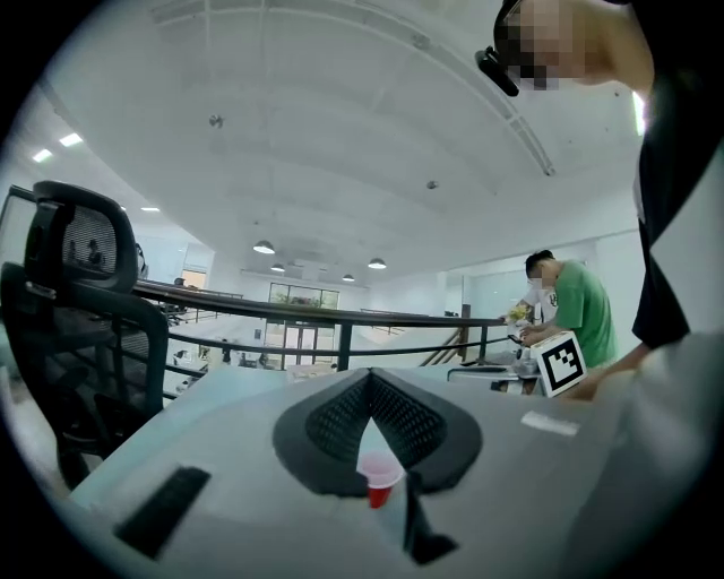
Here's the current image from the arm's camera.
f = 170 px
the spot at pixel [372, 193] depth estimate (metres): 3.59
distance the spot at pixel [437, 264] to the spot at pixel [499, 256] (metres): 1.66
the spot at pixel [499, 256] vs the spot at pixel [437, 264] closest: spot at pixel [499, 256]
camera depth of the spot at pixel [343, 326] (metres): 0.93
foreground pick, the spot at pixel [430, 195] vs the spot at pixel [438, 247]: spot at pixel [430, 195]
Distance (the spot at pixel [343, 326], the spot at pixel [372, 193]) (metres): 3.55
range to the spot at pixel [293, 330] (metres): 7.58
